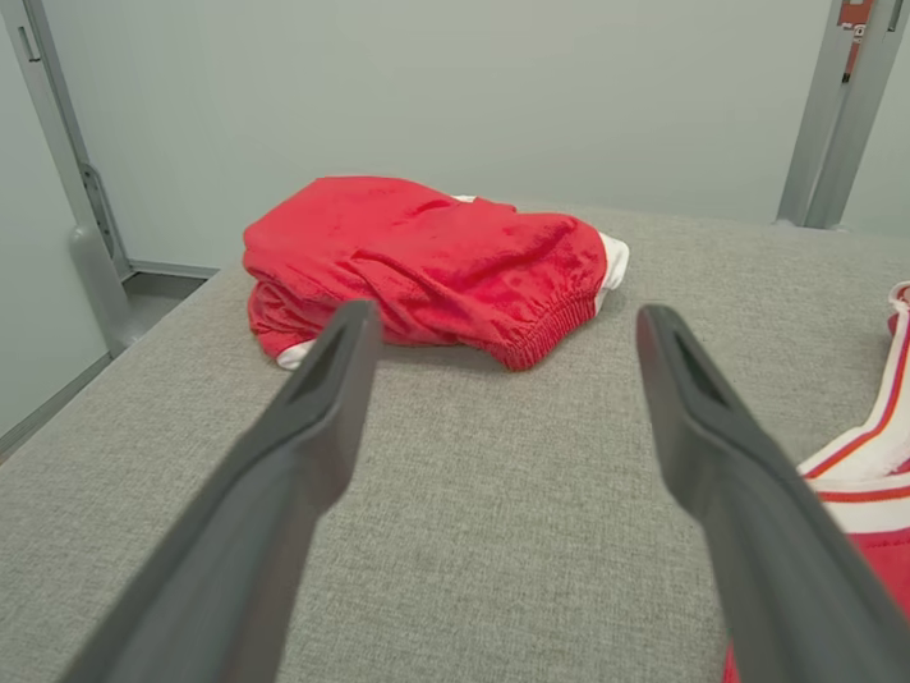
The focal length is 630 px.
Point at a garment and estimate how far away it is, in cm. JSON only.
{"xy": [485, 276], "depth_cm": 31.7}
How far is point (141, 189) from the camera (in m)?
0.918
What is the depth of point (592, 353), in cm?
31.3
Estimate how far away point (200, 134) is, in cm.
85.4
